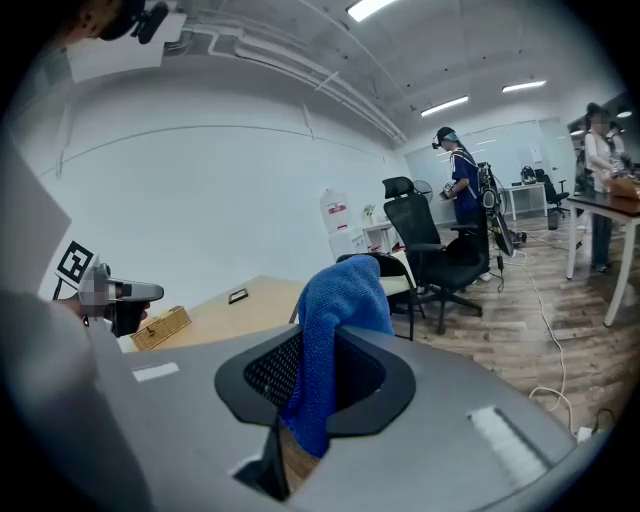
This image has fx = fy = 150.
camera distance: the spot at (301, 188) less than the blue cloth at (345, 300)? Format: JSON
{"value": false}
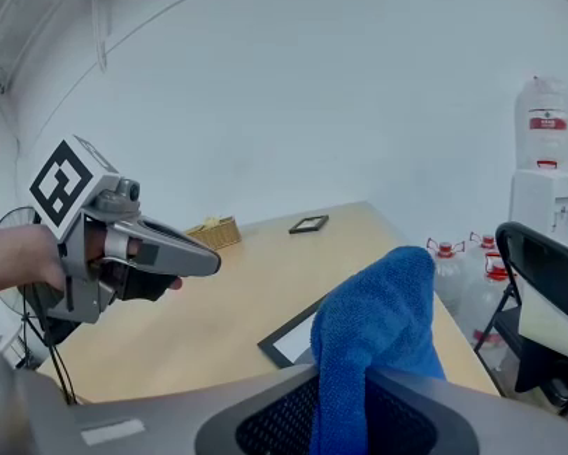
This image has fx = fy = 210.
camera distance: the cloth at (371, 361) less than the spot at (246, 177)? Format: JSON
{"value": true}
